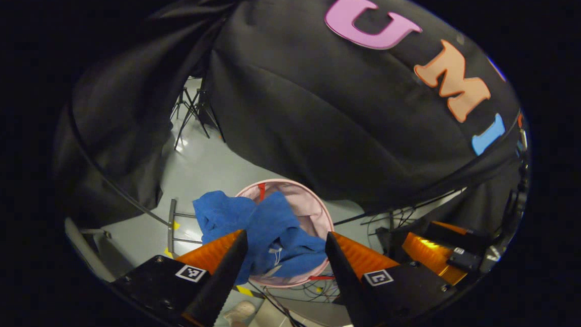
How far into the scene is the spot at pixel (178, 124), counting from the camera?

86.2cm

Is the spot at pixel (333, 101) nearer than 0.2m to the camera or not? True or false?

false

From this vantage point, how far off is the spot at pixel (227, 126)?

83.0cm

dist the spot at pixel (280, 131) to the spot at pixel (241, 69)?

36.1cm

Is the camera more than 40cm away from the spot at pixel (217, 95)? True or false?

true

